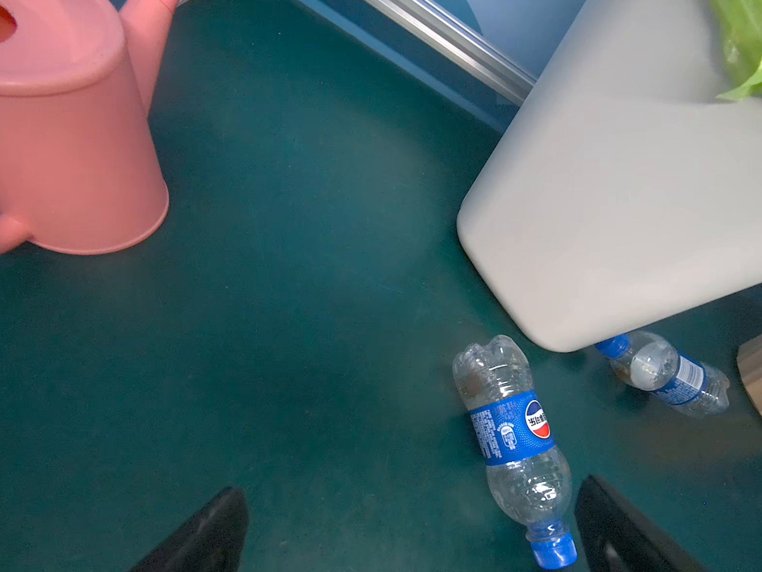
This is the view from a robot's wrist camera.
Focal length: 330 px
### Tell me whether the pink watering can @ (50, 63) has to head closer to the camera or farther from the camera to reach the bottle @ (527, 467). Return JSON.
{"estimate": "farther"}

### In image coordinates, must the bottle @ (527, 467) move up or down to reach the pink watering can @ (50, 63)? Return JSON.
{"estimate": "up"}

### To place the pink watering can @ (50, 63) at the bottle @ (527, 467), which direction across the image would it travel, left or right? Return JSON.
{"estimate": "right"}

